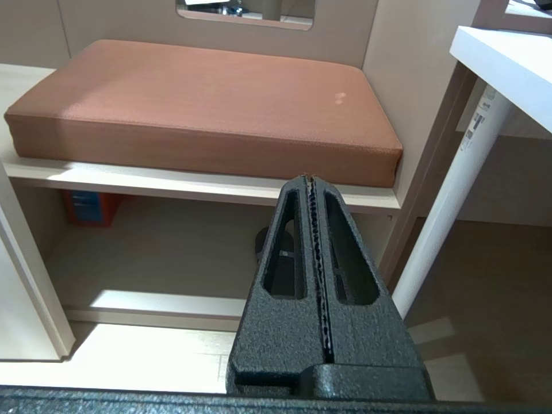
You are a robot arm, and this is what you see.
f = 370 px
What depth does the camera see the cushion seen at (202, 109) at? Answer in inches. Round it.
26 in.
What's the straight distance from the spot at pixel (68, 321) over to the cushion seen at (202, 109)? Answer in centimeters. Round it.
approx 59 cm
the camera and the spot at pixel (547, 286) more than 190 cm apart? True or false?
false
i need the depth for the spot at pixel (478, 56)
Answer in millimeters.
The spot at pixel (478, 56) sits about 414 mm away.
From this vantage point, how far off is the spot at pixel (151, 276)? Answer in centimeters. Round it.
Maybe 89 cm.
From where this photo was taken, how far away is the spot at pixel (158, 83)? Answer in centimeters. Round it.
Looks like 72 cm.
